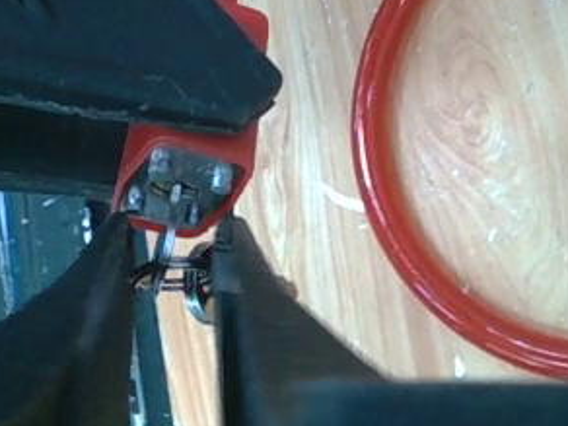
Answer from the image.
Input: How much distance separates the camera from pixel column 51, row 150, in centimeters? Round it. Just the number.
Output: 15
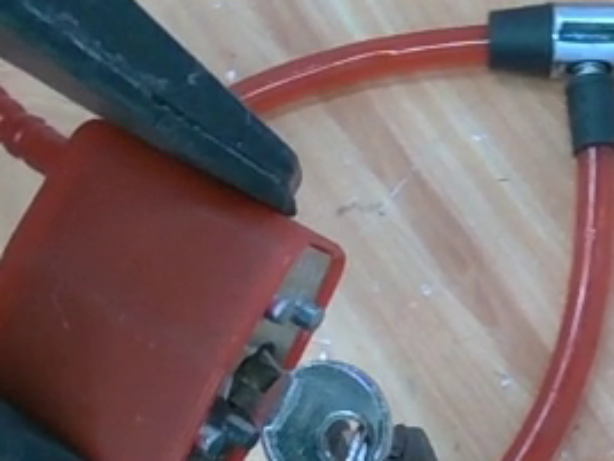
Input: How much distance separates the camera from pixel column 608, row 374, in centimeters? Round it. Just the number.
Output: 31
